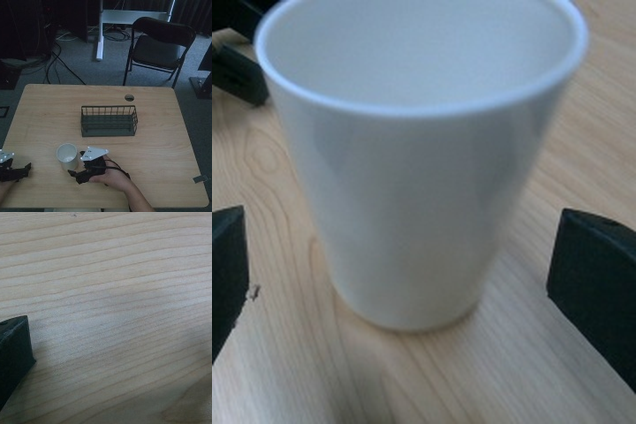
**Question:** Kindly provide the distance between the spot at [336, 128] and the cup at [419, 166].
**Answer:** about 0.018 metres

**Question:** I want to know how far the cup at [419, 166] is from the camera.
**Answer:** about 0.077 metres

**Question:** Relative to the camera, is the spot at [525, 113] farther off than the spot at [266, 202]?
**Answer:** no

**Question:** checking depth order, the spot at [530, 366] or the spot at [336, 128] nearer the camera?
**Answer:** the spot at [336, 128]

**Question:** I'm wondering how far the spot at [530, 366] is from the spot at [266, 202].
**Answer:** about 0.137 metres

